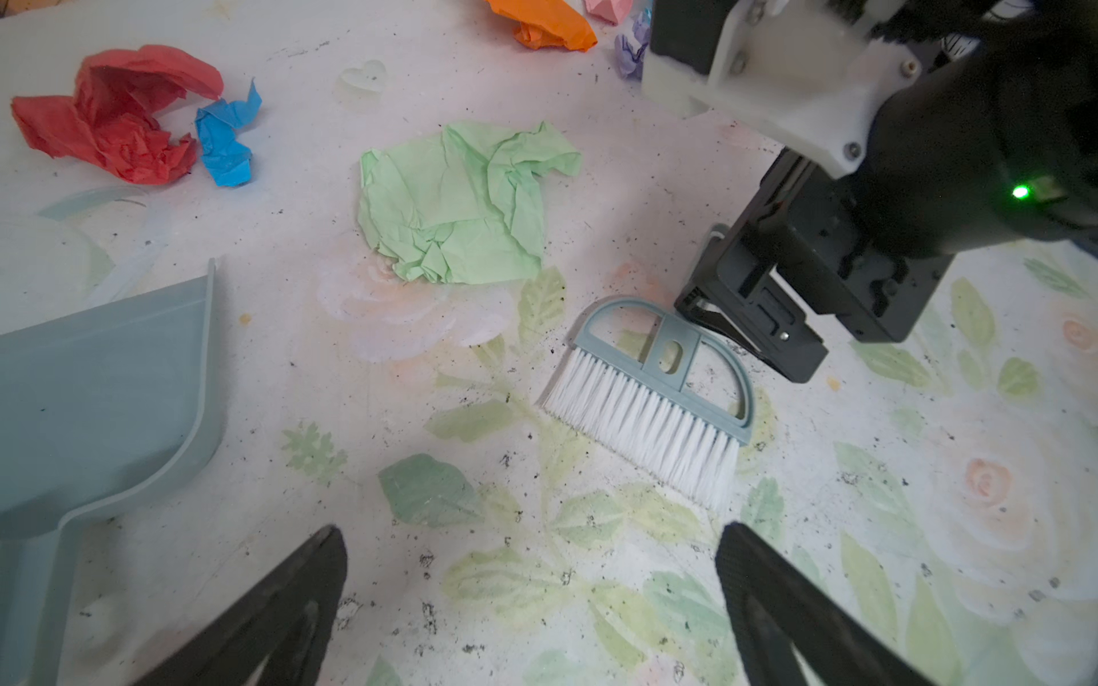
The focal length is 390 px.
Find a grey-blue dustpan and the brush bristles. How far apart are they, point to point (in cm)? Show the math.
Grey-blue dustpan: at (100, 403), depth ≈ 19.1 cm
Brush bristles: at (641, 417), depth ≈ 21.5 cm
Difference in the image plane ≈ 27.5 cm
Depth difference = 21.5 − 19.1 = 2.4 cm
Straight-line distance = √(difference in the image plane² + depth difference²) = √(27.5² + 2.4²) = 27.6 cm
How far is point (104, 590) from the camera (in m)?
0.16
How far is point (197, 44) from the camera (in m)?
0.29
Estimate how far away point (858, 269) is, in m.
0.14
